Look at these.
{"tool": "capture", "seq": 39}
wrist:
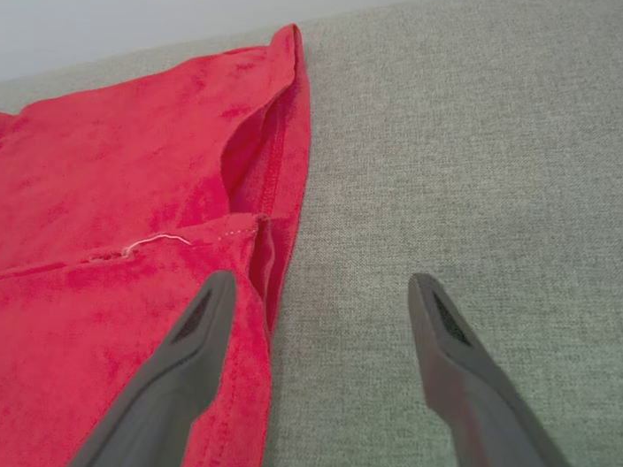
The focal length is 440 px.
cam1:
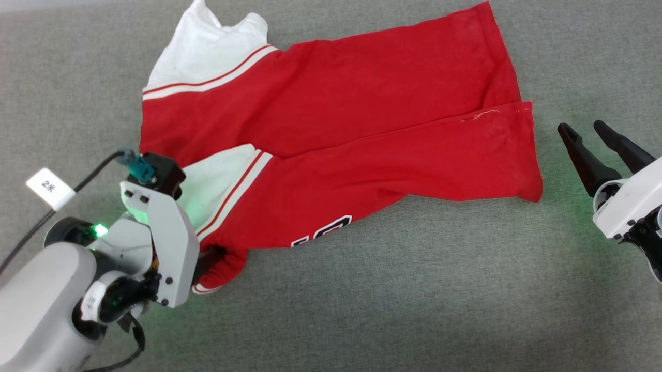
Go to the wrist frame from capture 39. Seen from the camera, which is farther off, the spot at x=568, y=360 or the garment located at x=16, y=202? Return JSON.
{"result": "garment located at x=16, y=202"}

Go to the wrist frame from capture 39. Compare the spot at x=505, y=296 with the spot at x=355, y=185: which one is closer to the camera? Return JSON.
{"result": "spot at x=505, y=296"}

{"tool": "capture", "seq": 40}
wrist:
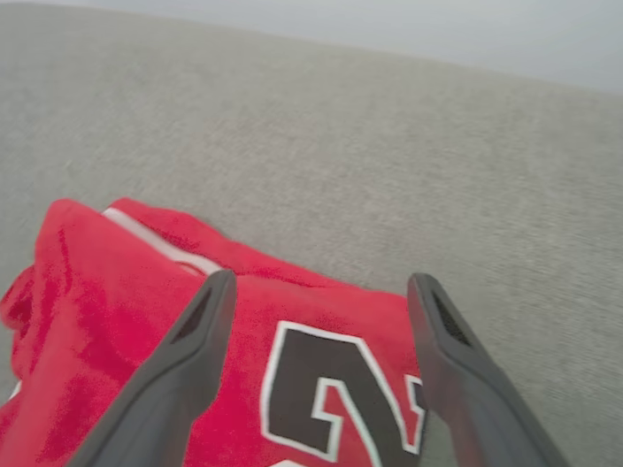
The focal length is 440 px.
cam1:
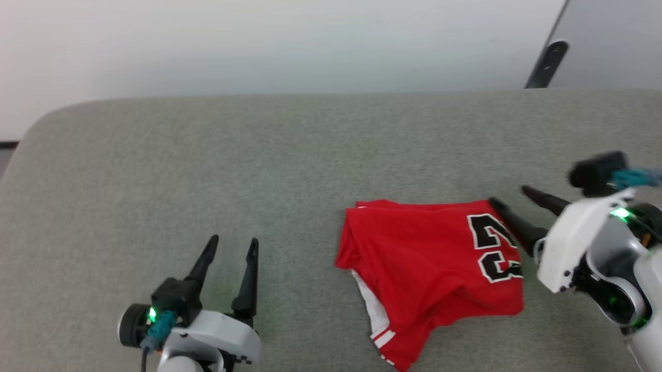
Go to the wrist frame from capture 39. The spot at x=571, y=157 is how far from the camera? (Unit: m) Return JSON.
{"result_m": 0.177}

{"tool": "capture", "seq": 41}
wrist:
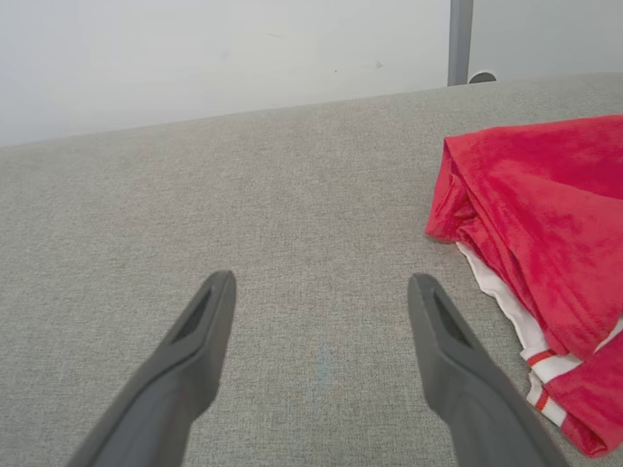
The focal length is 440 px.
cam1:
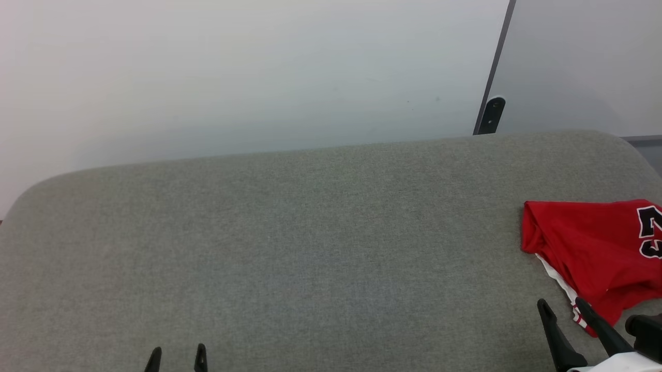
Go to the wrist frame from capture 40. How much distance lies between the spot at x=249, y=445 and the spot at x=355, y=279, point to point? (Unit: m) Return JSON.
{"result_m": 0.103}

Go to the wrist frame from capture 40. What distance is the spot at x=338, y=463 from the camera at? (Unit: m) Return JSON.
{"result_m": 0.152}

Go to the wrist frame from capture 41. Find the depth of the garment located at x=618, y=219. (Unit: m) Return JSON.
{"result_m": 0.223}

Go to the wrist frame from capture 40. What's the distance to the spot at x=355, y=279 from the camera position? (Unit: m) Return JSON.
{"result_m": 0.236}

